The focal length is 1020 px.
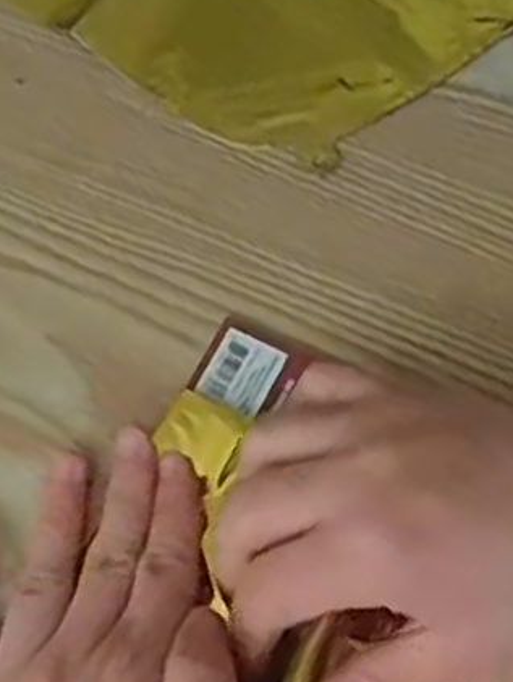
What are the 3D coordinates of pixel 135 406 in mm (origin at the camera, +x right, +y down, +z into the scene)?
(-41, 22, 338)

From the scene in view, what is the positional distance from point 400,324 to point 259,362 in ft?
0.166

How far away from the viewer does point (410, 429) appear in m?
0.275

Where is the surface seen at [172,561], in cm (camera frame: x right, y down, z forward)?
(-2.4, 6.3, 29.4)

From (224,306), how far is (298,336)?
0.092 ft

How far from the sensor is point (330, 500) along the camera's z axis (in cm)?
26.8

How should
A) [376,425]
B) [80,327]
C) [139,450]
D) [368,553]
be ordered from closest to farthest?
[368,553] → [376,425] → [139,450] → [80,327]

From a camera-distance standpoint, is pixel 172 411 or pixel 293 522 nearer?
pixel 293 522

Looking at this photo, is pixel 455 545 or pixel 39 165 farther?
pixel 39 165

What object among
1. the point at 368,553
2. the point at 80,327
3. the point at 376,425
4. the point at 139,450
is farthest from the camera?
the point at 80,327

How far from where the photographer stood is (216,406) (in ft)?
1.082

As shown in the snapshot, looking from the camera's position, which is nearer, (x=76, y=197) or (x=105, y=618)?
(x=105, y=618)

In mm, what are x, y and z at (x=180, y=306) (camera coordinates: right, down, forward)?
(-27, -12, 353)

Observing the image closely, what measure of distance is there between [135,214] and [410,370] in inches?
4.46

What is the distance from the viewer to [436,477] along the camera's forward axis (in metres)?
0.260

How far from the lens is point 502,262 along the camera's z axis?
0.362m

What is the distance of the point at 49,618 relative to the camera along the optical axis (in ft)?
0.951

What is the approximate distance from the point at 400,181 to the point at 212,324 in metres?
0.089

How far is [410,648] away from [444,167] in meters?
0.181

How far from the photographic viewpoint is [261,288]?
0.356 meters

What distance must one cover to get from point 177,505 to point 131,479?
0.058 ft

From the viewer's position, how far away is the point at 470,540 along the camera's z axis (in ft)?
0.844

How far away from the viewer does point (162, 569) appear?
292mm
